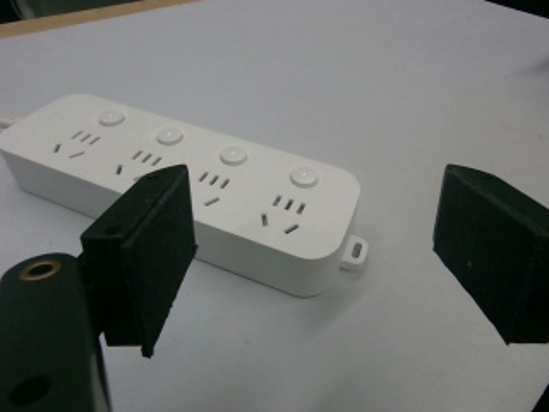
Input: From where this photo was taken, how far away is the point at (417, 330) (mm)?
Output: about 170 mm
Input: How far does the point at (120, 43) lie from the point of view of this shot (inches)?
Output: about 15.6 in
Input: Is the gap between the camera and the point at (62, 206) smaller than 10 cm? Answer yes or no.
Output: no
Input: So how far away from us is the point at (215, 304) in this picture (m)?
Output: about 0.178 m
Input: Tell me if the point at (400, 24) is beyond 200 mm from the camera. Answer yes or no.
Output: yes
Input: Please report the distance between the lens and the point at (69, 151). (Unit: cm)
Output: about 20.7 cm
